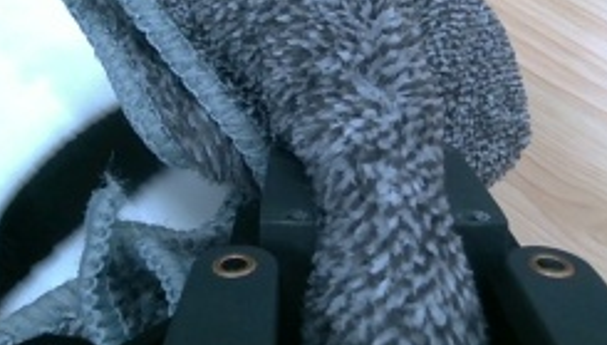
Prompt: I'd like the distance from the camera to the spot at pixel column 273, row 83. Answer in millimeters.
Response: 90 mm

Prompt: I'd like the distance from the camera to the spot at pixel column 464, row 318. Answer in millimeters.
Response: 69 mm

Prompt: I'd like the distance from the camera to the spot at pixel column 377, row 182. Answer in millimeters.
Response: 77 mm

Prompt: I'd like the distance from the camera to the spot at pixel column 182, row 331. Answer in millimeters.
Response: 61 mm

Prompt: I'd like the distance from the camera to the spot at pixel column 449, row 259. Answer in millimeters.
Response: 73 mm

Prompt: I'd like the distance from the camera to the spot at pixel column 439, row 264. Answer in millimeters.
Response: 71 mm

